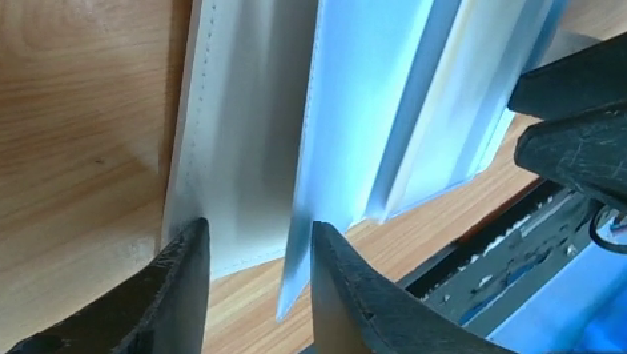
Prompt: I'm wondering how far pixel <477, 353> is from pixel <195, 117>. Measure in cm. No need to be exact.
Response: 8 cm

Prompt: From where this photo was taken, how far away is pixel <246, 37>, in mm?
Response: 124 mm

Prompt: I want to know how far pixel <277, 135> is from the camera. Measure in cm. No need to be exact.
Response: 15 cm

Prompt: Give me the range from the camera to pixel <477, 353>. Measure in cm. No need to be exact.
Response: 7 cm

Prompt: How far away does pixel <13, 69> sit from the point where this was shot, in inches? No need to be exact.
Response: 4 in

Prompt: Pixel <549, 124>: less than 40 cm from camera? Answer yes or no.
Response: yes

